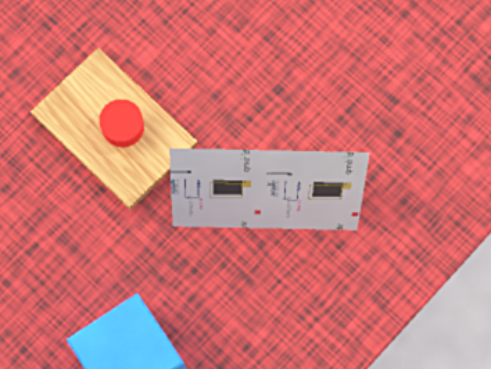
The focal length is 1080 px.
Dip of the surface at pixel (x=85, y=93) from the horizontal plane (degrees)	0
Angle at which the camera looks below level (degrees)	76
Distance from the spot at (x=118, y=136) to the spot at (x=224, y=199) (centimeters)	8.8
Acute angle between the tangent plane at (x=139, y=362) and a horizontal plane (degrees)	0
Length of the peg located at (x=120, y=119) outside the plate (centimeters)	1.6
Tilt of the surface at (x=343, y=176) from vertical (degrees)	28
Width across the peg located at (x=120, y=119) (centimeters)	3.1
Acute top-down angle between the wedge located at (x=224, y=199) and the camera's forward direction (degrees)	87
